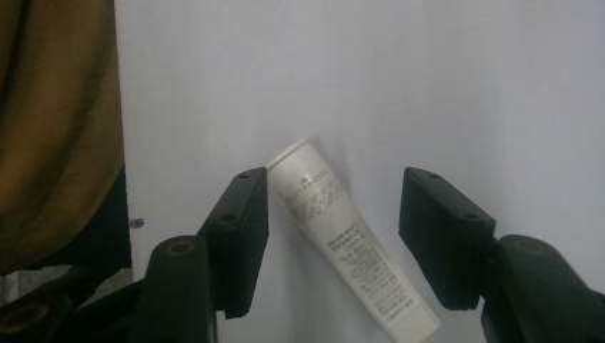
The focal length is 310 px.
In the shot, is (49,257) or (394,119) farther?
(49,257)

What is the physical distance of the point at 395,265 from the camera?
116 millimetres

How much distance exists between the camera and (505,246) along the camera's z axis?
0.061 m

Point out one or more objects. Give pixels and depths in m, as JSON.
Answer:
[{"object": "brown sleeve", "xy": [57, 129], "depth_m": 0.173}, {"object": "white tube", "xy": [343, 242], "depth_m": 0.112}]

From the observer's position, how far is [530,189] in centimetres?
13.9

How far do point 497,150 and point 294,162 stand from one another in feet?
0.310

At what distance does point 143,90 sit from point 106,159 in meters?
0.099

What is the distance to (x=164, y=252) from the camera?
2.52 inches

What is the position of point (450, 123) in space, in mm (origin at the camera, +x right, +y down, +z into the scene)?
(66, -21, 137)

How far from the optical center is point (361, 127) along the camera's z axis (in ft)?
0.446

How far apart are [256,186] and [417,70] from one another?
94mm

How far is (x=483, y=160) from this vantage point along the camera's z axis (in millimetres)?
138

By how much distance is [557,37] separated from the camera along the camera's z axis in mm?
139

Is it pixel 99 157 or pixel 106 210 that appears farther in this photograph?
pixel 106 210

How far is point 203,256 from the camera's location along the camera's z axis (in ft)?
0.203

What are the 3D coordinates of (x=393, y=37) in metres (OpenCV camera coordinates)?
(0.040, -0.059, 0.136)

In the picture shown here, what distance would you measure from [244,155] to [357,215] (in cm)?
5.5
